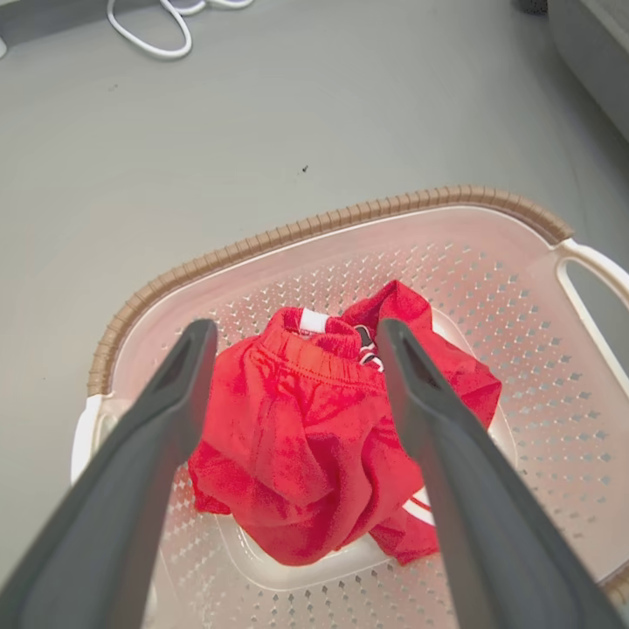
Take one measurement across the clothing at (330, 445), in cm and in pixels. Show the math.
Physical size ≈ 20.0 cm
Edge pixels: (281, 563), (398, 282)
Apparent size = √((398 − 281)² + (563 − 282)²) = 304 px
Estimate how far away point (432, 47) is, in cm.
52.6
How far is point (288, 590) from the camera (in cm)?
29.9
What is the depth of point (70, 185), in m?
0.442
